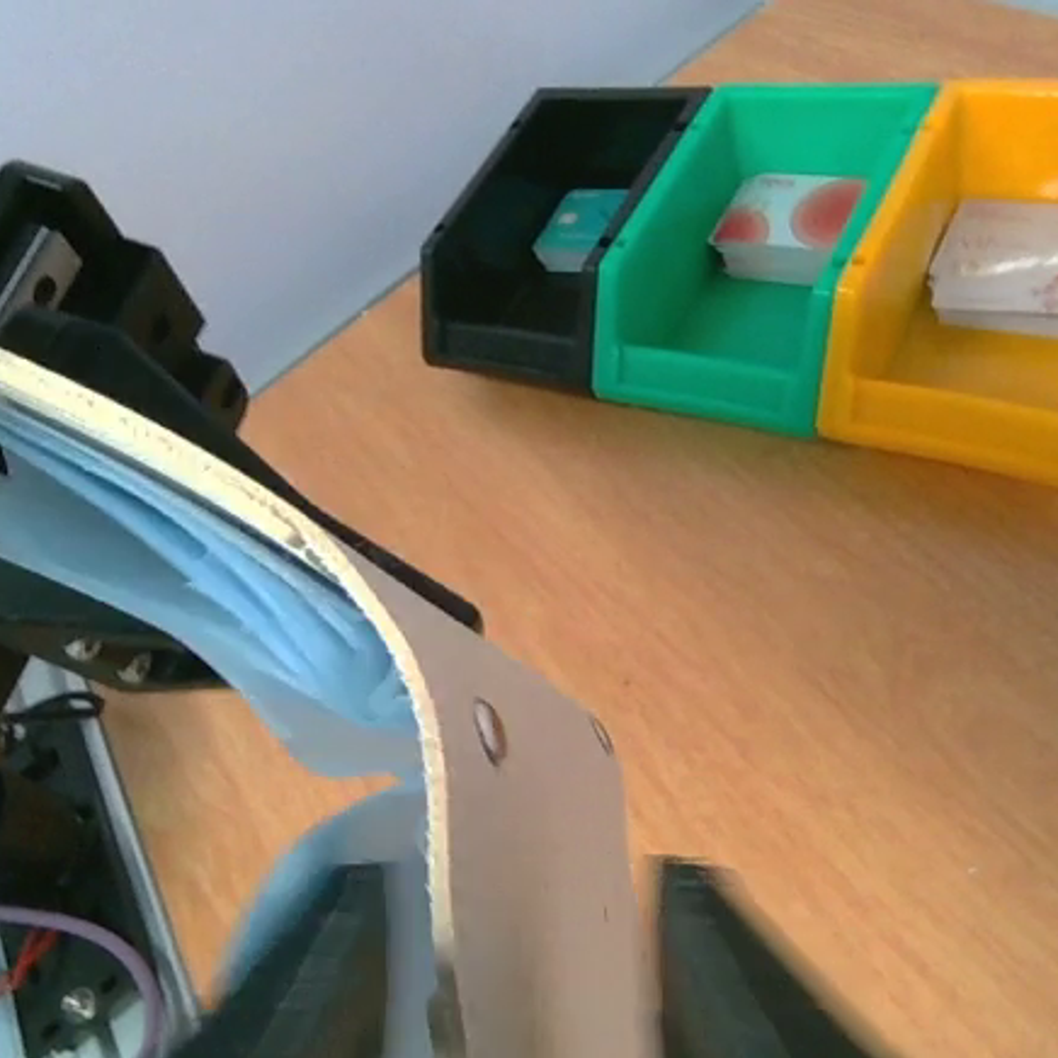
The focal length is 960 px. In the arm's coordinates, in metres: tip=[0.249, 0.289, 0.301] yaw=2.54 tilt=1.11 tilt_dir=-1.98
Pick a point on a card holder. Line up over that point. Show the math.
Card holder: pixel (510, 828)
Spot straight below the gripper: (521, 913)
Gap right in the picture: about 0.001 m
Gap up in the picture: about 0.007 m
Picture right, in the arm's axes = (cos(yaw), sin(yaw)) = (cos(2.54), sin(2.54)) = (-0.824, 0.566)
Picture up, in the arm's axes = (-sin(yaw), cos(yaw)) = (-0.566, -0.824)
Move = gap right * picture right + gap up * picture up = 0.001 * (-0.824, 0.566) + 0.007 * (-0.566, -0.824) = (-0.005, -0.005) m
Target = tip + move = (0.249, 0.289) + (-0.005, -0.005) = (0.244, 0.284) m
Length of the move = sqrt((-0.005)^2 + (-0.005)^2) = 0.007 m
Lined up before moving (within 0.02 m)? 0.007 < 0.02, so yes
